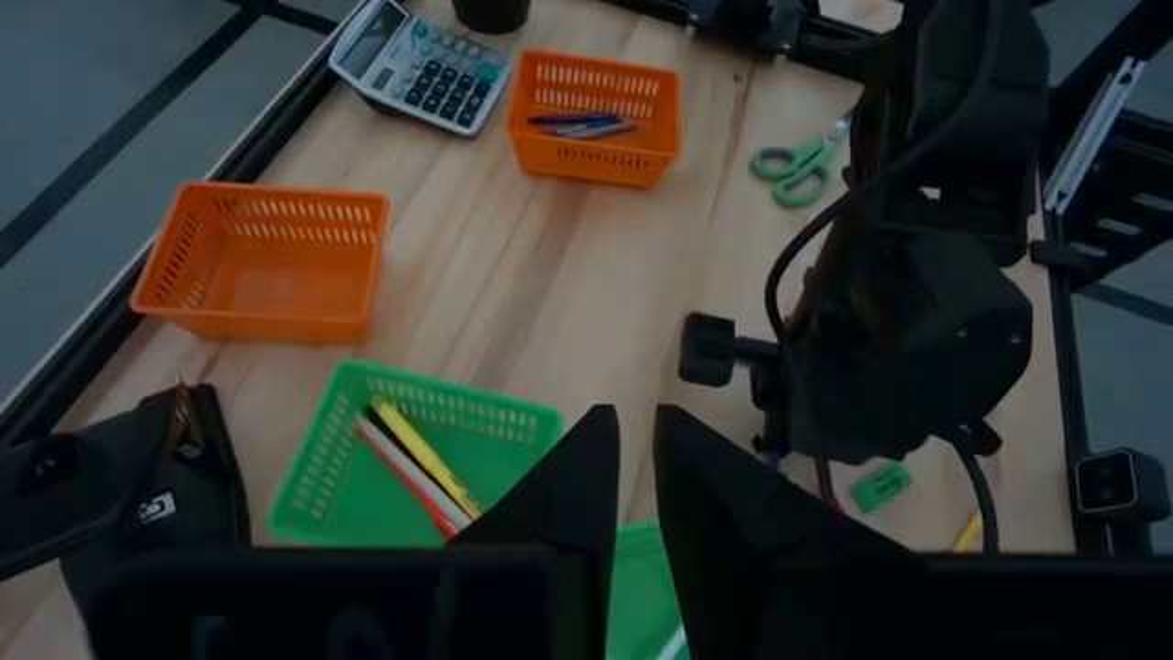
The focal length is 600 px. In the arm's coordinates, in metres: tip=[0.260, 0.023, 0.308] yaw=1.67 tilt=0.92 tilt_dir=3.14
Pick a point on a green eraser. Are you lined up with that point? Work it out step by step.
Green eraser: pixel (889, 479)
Spot straight below the gripper: (545, 629)
Gap right in the image ≈ 0.257 m
Gap up in the image ≈ 0.103 m
Image right, in the arm's axes = (cos(yaw), sin(yaw)) = (cos(1.67), sin(1.67)) = (-0.099, 0.995)
Image up, in the arm's axes = (-sin(yaw), cos(yaw)) = (-0.995, -0.099)
Move = gap right * image right + gap up * image up = 0.257 * (-0.099, 0.995) + 0.103 * (-0.995, -0.099) = (-0.128, 0.246) m
Goal = tip + move = (0.260, 0.023) + (-0.128, 0.246) = (0.132, 0.269) m
Distance to move = sqrt((-0.128)^2 + 0.246^2) = 0.277 m
Lined up (within 0.02 m)? 0.277 >= 0.02, so no
